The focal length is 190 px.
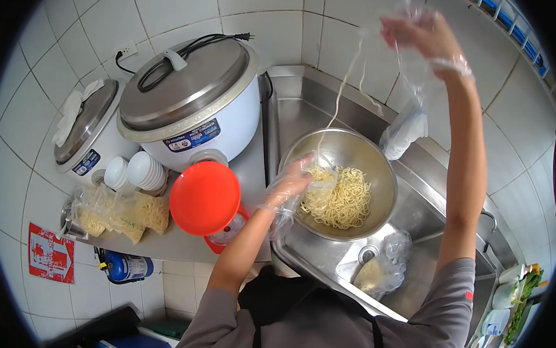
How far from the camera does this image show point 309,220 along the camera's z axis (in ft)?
1.832

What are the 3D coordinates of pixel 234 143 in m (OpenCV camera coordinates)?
(-0.123, -0.088, 0.526)

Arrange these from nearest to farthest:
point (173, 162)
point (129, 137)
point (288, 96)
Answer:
point (129, 137) < point (173, 162) < point (288, 96)

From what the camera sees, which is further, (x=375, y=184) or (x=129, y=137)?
(x=375, y=184)

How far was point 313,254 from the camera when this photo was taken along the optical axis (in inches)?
21.29

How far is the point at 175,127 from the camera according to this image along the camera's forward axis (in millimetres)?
338

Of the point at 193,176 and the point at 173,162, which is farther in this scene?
the point at 173,162

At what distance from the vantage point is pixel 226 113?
0.458 metres

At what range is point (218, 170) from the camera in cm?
38.3

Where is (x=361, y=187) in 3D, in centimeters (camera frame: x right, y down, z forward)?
(27.5, 4.5, 58.7)

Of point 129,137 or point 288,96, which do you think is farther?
point 288,96

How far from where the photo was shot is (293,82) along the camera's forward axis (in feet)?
2.478

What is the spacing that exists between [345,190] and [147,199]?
62.0cm

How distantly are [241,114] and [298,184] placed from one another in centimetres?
25.7

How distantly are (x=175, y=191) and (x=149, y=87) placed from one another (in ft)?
0.870

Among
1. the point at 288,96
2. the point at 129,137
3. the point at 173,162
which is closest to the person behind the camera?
the point at 129,137

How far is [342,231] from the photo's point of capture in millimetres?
529

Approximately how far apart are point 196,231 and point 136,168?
1.115 ft

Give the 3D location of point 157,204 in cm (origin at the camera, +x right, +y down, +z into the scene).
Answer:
(-35.7, 9.0, 48.0)

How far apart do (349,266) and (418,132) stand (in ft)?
2.246

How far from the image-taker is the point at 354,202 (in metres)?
0.567

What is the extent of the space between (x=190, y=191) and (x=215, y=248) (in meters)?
0.169

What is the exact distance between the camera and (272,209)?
0.359m
